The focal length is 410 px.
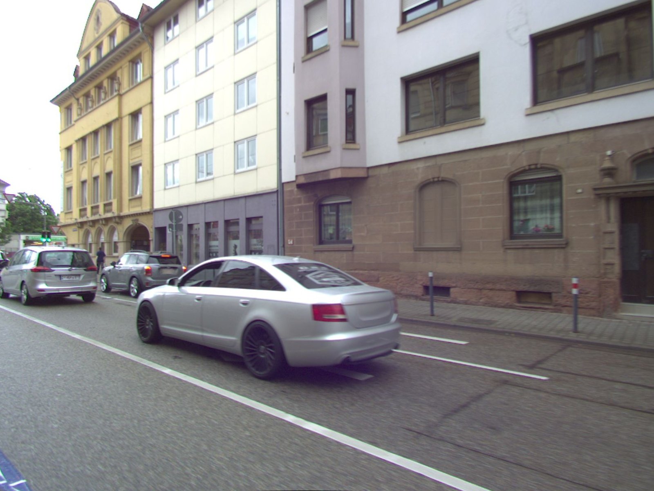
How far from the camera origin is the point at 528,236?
413 inches

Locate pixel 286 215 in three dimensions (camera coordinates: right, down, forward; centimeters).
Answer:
(-157, -115, 1566)

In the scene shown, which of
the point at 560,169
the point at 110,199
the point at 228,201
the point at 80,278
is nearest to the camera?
the point at 560,169

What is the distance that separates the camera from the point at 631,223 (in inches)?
365

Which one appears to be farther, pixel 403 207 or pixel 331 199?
pixel 331 199

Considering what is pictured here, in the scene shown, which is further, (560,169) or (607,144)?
(560,169)

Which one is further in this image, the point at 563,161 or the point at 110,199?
the point at 110,199

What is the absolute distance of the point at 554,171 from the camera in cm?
1007

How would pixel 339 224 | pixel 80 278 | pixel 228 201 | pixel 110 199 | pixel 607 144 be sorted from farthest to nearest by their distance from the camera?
pixel 110 199, pixel 228 201, pixel 339 224, pixel 80 278, pixel 607 144

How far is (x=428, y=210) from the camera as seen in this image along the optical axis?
12.6 meters

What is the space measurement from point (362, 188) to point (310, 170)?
1927 mm

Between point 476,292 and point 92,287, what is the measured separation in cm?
1066

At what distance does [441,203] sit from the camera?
1239cm

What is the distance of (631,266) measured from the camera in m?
9.27

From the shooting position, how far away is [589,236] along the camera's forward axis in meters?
9.42

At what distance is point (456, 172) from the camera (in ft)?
37.6

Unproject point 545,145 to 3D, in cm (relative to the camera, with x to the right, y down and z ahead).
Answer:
(523, -233, 1001)

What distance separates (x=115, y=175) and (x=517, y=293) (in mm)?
24338

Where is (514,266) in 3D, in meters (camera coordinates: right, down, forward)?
(4.68, 0.50, 10.44)

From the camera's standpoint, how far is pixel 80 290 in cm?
1108

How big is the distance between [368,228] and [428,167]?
268cm

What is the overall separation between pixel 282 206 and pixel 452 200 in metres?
6.49

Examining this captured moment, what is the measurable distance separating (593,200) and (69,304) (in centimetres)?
1356
